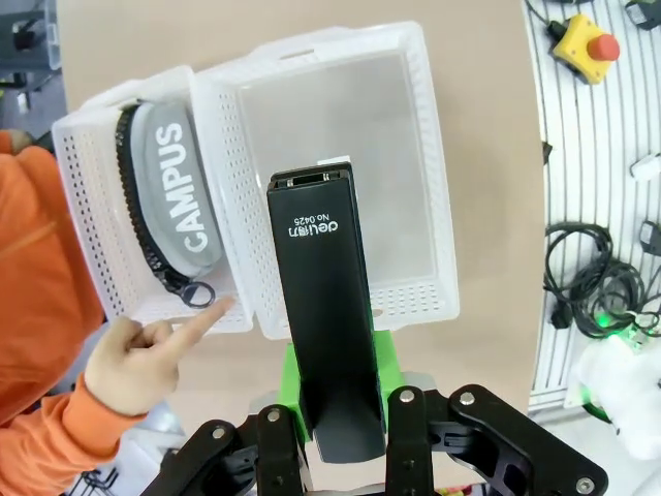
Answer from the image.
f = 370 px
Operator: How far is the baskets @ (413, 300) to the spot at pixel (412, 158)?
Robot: 15.5 cm
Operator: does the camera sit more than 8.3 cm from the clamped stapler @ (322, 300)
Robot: yes
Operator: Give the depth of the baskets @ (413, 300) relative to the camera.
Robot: 40.8 cm
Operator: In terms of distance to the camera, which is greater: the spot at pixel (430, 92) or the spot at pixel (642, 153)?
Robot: the spot at pixel (642, 153)
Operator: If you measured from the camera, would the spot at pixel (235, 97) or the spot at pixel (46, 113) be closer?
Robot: the spot at pixel (235, 97)
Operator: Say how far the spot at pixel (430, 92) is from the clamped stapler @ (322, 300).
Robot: 24.8 cm
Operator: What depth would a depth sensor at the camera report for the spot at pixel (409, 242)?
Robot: 42.1 cm
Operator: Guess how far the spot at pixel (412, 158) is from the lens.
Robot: 38.6 cm
